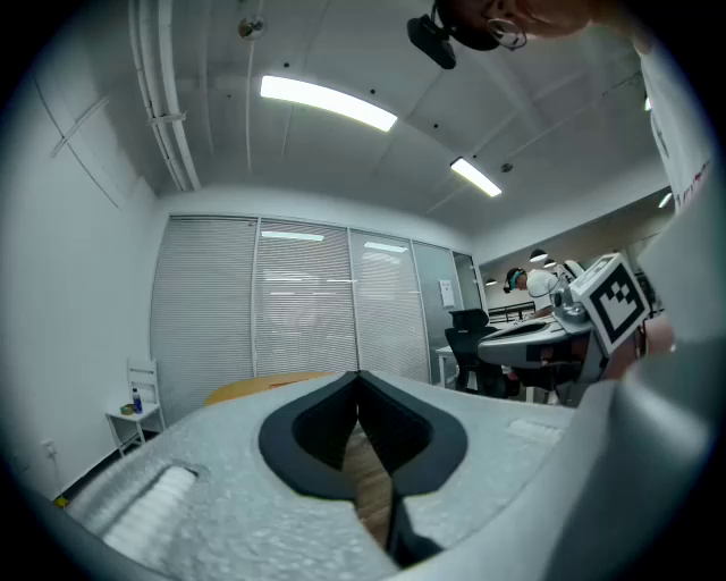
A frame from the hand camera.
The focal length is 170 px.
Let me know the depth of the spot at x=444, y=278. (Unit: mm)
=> 2981 mm
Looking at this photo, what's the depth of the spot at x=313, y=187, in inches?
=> 85.9 in
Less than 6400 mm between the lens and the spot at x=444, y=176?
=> yes
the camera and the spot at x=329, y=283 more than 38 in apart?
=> yes
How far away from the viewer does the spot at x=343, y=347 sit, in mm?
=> 1882 mm
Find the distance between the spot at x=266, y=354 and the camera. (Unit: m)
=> 1.508 m
